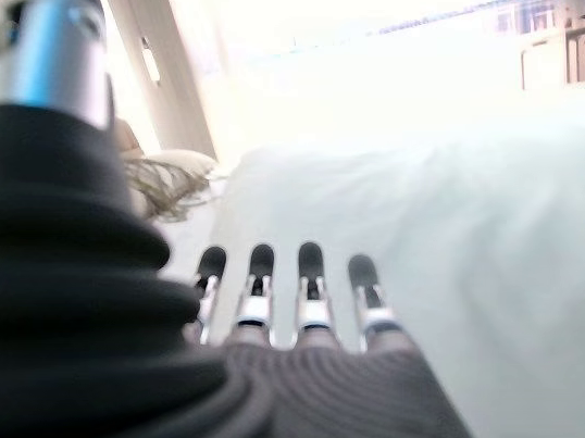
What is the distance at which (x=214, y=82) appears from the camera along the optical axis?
2.961 m

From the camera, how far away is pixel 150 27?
249.4 centimetres

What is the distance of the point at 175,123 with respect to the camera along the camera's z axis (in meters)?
2.785

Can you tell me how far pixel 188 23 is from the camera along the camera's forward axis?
2.760 m

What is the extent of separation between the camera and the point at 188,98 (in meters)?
2.746

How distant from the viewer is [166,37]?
2.546 meters

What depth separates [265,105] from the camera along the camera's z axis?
10.031 ft

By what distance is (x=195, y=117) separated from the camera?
2.819 meters
